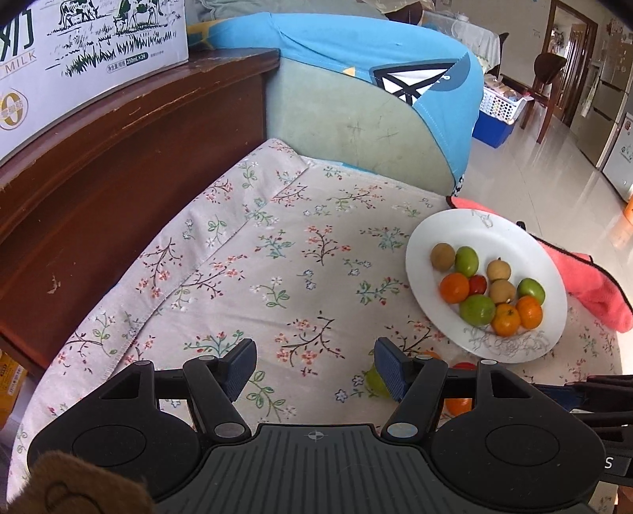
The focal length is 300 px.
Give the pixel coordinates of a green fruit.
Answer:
(374,380)

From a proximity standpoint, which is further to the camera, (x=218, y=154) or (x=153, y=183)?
(x=218, y=154)

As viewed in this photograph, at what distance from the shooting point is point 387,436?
0.06 metres

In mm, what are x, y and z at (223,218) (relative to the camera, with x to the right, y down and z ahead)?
(-106, -62, 321)

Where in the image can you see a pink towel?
(594, 289)

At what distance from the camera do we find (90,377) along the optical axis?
18.3cm

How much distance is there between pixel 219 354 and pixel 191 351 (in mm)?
27

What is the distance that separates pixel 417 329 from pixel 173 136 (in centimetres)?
30.3

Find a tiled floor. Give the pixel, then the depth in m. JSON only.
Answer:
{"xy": [554, 174], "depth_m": 1.377}

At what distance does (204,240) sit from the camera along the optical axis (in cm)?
30.3

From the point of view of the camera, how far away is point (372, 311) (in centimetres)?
26.6

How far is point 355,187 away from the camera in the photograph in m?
0.41

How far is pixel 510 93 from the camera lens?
1184mm

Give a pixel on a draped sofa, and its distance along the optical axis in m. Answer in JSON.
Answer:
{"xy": [356, 99], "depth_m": 0.369}

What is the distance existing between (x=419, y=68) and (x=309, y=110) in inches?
7.15

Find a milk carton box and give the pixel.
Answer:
[79, 51]

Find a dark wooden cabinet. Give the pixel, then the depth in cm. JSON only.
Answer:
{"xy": [119, 166], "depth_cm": 20.1}

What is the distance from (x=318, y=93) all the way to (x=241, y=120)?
121 mm

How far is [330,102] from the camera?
0.39 metres

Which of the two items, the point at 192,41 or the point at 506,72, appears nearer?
the point at 192,41

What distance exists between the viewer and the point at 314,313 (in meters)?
0.26

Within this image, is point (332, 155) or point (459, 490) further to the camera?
point (332, 155)

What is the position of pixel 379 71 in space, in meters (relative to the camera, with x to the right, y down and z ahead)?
(0.084, -0.272, 0.324)
